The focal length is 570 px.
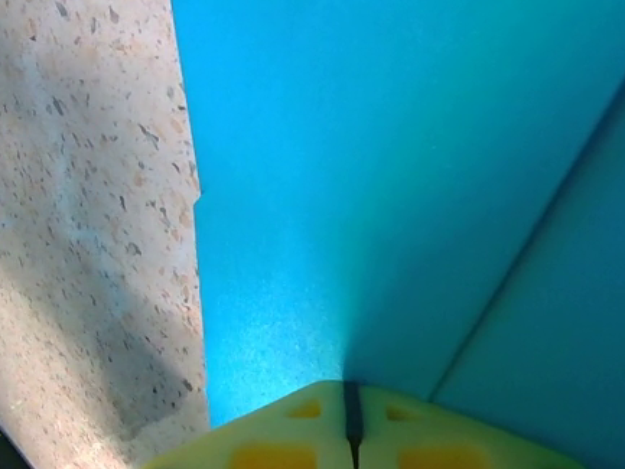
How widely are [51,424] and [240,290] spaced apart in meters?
0.226

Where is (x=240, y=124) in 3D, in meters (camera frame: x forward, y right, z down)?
(0.089, -0.011, -0.017)

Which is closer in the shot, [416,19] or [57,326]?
[416,19]

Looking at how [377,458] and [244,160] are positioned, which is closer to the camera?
[377,458]

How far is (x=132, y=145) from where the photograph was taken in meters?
0.117

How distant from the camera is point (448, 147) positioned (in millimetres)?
66

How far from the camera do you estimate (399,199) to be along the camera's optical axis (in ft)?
0.241

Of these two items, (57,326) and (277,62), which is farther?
(57,326)

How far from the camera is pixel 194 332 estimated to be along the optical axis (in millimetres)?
130

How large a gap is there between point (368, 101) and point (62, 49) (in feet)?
0.275

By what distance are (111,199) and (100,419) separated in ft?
0.381

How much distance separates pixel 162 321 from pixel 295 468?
0.258ft

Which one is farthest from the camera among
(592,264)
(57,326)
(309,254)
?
(57,326)

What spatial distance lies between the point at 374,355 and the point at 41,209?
127 mm

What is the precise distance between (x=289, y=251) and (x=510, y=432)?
0.139 ft

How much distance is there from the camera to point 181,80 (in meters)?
0.095

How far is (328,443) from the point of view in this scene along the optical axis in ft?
0.230

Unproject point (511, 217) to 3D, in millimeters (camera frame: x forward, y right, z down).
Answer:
(64, 23, -2)

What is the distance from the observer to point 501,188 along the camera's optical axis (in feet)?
0.207

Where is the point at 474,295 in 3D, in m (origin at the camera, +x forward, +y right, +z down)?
(0.071, 0.021, 0.008)

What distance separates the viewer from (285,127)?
0.082m

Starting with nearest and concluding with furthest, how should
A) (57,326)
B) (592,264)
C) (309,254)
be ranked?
(592,264) → (309,254) → (57,326)

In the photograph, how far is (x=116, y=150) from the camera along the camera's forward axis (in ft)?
0.403
